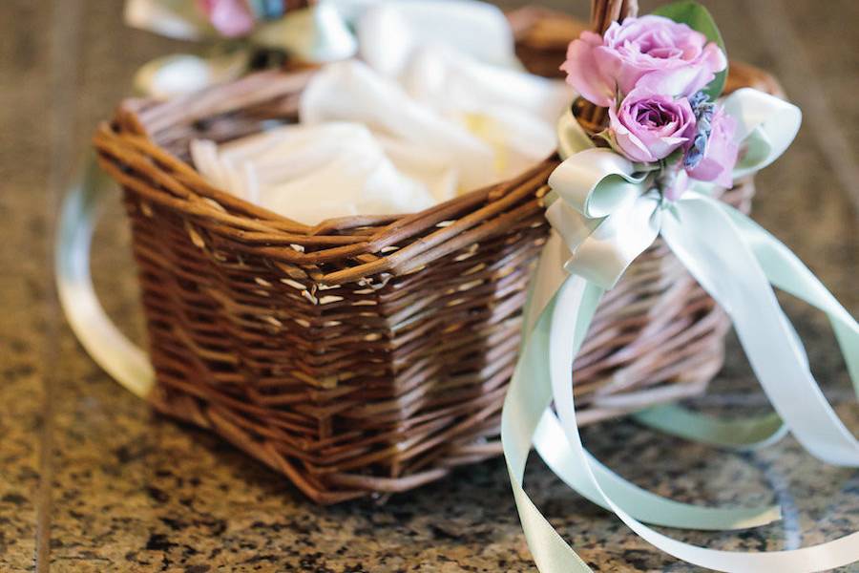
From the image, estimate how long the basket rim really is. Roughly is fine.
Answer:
About 24 cm
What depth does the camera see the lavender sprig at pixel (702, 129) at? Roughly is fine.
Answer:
About 58 cm
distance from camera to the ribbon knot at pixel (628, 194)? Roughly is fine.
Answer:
About 59 cm
